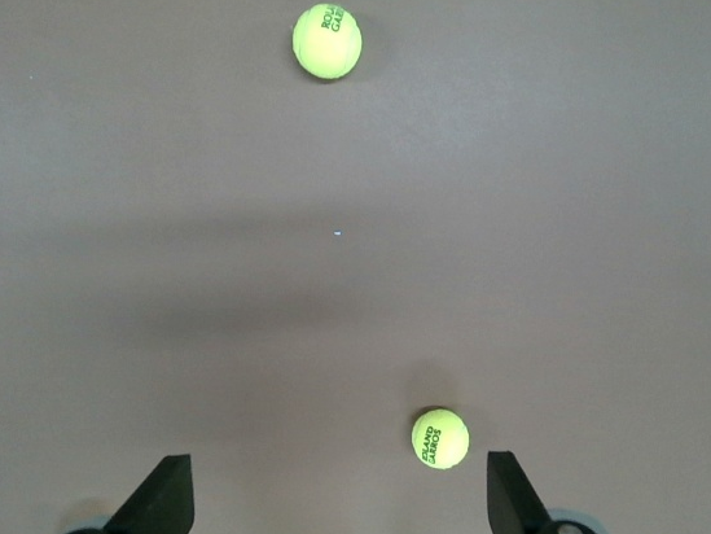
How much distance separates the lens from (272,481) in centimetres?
65.2

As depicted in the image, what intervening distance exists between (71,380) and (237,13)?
47.3 centimetres

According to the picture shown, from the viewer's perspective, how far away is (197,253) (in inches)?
23.10

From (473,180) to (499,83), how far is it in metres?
0.11

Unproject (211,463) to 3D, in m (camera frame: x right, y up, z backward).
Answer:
(-0.186, -0.254, -0.647)

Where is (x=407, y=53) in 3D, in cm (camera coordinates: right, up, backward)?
(5.6, 22.8, -53.7)

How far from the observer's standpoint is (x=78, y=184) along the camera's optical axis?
57.1 centimetres

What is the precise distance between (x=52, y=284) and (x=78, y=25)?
288 millimetres

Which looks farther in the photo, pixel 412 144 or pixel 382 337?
pixel 382 337

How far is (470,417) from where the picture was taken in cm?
63.0

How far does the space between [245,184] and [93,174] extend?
0.554ft

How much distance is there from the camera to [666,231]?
57.4 cm

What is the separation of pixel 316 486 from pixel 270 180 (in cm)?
39.8

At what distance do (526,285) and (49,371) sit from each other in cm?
58.9

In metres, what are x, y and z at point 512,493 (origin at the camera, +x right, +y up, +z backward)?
(0.039, -0.056, -0.121)

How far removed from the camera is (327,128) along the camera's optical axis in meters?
0.56

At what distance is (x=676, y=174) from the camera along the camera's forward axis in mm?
560

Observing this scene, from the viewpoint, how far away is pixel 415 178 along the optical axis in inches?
22.25

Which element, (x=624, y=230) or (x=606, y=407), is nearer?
(x=624, y=230)

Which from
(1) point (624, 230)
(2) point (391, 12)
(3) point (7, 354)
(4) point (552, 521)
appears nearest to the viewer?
(4) point (552, 521)

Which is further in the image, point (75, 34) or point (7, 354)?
point (7, 354)

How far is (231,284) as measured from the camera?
1.950 feet

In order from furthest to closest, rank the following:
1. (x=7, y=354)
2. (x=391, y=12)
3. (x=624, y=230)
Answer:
1. (x=7, y=354)
2. (x=624, y=230)
3. (x=391, y=12)
